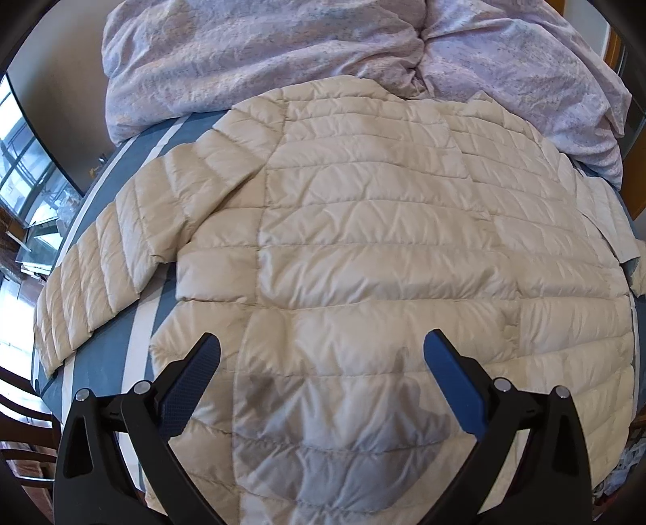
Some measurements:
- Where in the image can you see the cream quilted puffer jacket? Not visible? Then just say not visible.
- column 363, row 242
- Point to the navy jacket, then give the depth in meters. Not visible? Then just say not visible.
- not visible
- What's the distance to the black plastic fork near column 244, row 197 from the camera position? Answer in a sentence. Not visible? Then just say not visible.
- not visible
